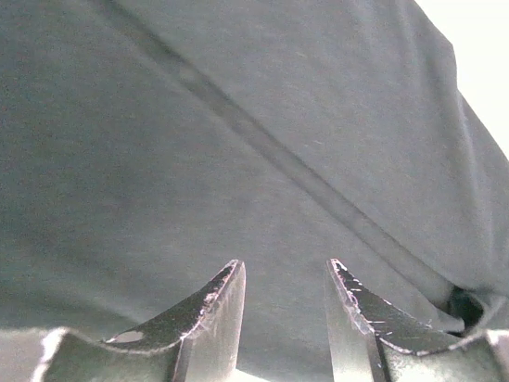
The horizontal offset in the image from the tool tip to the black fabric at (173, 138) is 0.047 m to the left.
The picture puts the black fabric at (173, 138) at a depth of 0.158 m.
